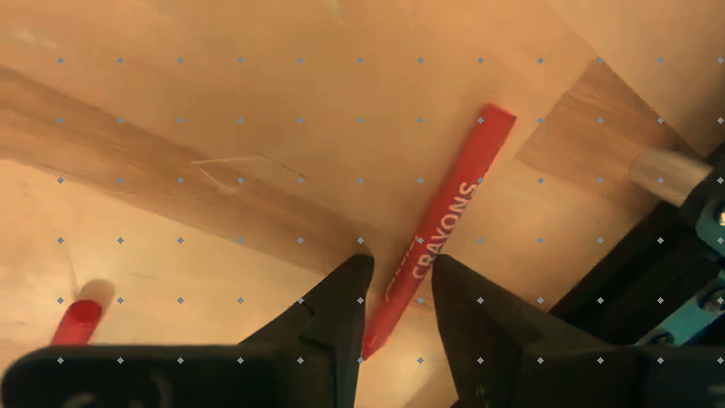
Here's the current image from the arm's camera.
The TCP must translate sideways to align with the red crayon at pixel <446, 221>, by twelve millimetres right.
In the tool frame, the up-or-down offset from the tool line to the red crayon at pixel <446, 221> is sixteen millimetres up.
